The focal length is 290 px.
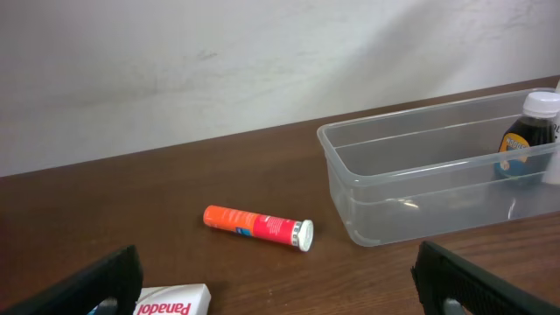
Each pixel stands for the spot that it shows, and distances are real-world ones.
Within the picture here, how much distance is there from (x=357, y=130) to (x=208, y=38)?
356 mm

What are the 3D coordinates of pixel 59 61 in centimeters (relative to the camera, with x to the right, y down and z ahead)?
(-41.5, -18.1, 52.6)

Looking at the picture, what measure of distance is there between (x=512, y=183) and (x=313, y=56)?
42.2 cm

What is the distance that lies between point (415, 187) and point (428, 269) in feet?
0.629

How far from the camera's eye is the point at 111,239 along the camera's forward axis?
0.383 metres

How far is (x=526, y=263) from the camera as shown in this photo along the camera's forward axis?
26.9cm

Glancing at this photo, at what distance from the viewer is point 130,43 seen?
1.737 ft

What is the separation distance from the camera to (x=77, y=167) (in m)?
0.600

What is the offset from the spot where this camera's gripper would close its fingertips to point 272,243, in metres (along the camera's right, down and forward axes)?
(-0.009, 0.067, 0.240)

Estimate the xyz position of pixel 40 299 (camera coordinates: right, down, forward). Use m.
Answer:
(-0.052, 0.031, 0.061)

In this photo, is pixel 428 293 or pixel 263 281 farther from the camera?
pixel 263 281

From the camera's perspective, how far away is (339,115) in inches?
25.67

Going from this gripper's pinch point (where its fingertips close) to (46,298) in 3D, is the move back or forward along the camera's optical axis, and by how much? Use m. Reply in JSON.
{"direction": "back", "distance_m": 0.034}

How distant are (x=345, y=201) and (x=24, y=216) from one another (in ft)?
1.694

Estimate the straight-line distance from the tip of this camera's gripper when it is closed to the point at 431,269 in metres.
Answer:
0.048

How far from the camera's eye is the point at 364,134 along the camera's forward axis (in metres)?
0.367

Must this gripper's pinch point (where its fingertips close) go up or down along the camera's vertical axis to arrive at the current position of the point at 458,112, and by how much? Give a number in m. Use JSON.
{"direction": "up", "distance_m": 0.094}

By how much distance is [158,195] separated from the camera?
1.511 ft

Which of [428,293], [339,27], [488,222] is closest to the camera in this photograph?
[428,293]

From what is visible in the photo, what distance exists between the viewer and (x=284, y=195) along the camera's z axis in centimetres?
41.5

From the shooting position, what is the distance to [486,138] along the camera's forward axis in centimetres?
38.8

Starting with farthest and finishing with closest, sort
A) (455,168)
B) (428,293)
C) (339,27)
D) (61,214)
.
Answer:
(339,27) → (61,214) → (455,168) → (428,293)

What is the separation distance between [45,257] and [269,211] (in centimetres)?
30.1

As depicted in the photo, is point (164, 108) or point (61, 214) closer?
point (61, 214)

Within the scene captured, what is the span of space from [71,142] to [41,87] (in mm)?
119

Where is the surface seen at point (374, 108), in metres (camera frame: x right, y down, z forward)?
(0.217, -0.114, 0.660)

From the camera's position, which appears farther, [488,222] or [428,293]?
[488,222]
